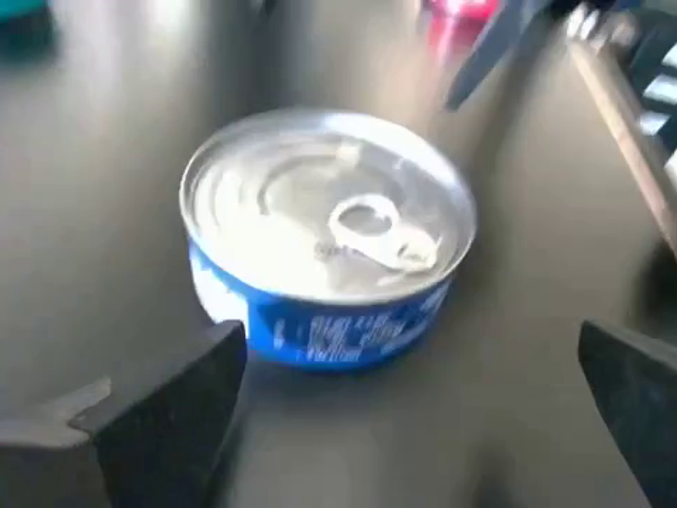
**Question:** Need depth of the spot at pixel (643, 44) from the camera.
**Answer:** 19.3 in

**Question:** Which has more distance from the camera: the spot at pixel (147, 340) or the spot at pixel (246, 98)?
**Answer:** The spot at pixel (246, 98)

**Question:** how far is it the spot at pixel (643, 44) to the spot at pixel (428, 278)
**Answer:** 22.0 in

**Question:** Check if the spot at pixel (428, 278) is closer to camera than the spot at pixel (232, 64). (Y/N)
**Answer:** Y

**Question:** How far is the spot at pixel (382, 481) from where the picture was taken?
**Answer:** 4.4 in

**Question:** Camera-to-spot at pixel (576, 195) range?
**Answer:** 8.4 in

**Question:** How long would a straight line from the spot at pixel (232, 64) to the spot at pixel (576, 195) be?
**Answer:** 7.6 in

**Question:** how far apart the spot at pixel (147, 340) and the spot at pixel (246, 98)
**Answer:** 5.7 in

